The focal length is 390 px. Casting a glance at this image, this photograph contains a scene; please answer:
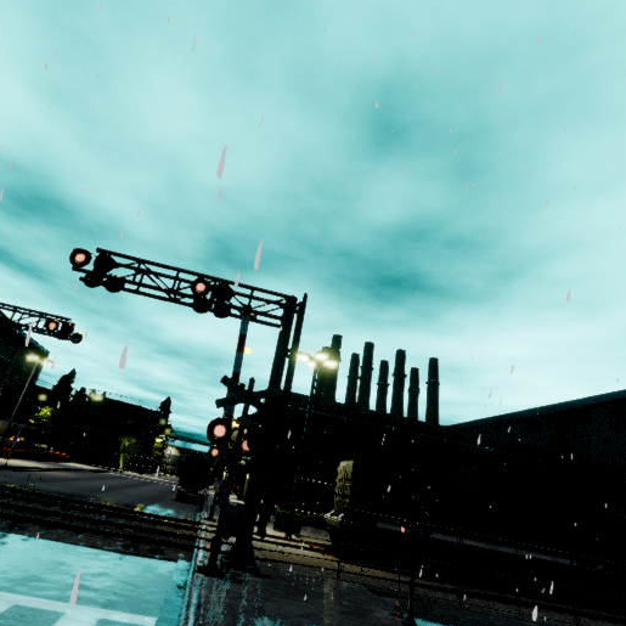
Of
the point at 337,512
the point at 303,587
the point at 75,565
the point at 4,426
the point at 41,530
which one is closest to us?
the point at 75,565

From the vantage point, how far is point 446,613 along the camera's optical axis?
1169 centimetres

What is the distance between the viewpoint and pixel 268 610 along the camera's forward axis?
25.4 feet

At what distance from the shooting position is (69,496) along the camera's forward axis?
2059 cm

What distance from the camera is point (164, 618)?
264 inches

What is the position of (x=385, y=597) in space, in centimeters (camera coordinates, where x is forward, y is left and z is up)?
(1204, -217, -883)

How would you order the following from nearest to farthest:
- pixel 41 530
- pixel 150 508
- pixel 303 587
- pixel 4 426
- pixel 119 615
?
pixel 119 615
pixel 303 587
pixel 41 530
pixel 150 508
pixel 4 426

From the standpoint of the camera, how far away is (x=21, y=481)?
2253 cm

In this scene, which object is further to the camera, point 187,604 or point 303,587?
point 303,587

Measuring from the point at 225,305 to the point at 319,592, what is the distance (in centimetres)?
899

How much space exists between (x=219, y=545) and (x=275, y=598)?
1938mm

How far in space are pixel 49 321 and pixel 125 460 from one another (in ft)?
206

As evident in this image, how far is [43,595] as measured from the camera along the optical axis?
21.9ft

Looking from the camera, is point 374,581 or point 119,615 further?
point 374,581

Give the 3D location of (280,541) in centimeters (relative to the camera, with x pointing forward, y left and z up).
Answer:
(1821, 166, -1096)

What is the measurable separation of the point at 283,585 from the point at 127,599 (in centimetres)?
424

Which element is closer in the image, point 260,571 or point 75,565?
point 75,565

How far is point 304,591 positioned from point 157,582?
3.70m

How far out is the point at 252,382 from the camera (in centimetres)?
1169

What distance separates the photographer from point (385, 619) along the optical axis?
29.5ft

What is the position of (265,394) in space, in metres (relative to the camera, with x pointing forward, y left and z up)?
(11.56, 1.49, -2.52)

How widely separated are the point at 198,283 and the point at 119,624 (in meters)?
9.48

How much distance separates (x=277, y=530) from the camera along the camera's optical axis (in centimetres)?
2202
